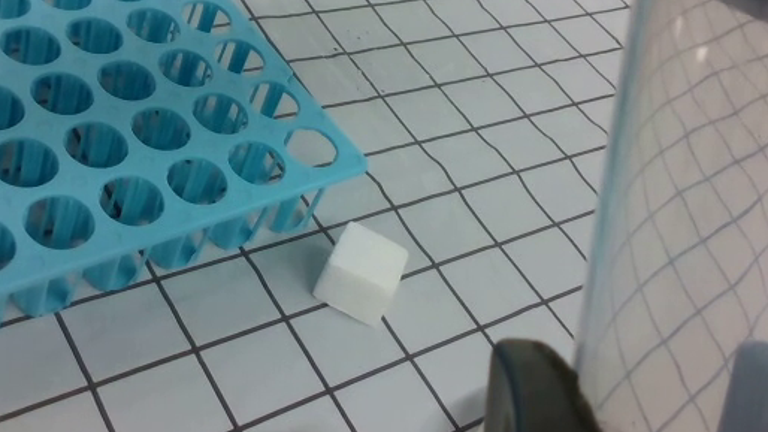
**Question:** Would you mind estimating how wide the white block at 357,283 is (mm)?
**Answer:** about 35mm

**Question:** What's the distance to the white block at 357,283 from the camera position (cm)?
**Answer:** about 42.9cm

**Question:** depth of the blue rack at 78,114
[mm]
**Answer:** about 404mm

